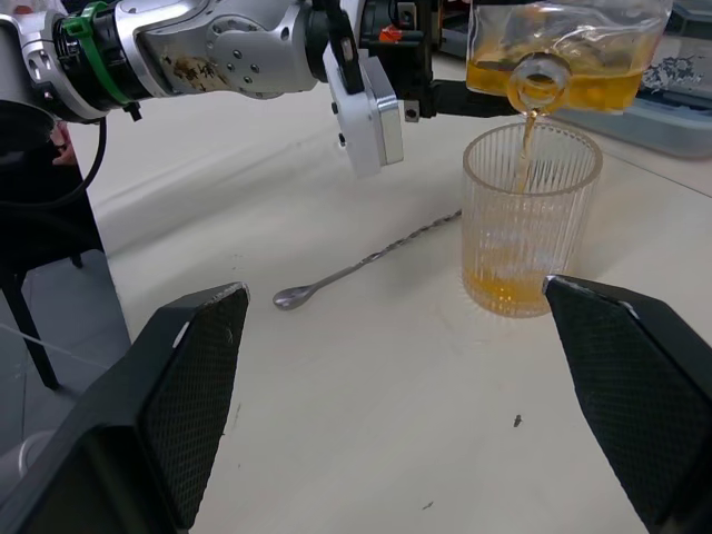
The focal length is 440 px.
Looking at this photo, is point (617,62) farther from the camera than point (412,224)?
No.

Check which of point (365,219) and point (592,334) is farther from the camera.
Point (365,219).

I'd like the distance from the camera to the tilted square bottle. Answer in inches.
7.9 in.

